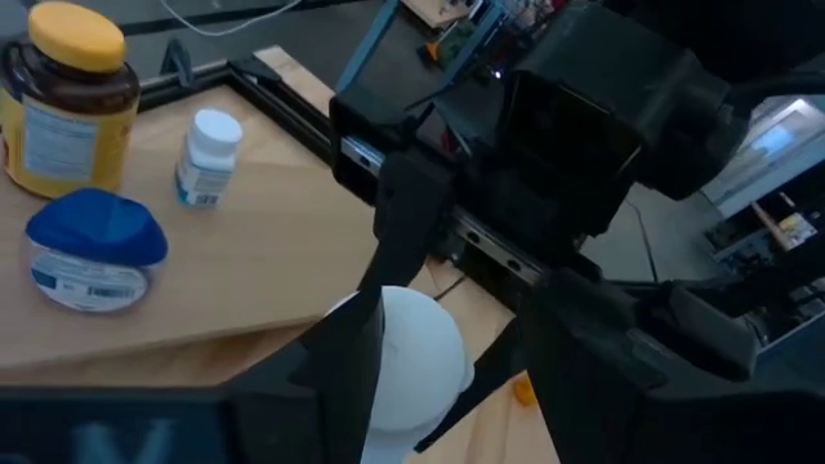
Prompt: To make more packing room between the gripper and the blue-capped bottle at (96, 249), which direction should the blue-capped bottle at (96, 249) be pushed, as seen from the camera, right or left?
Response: Left

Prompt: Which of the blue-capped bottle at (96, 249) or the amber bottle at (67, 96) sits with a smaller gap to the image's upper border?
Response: The amber bottle

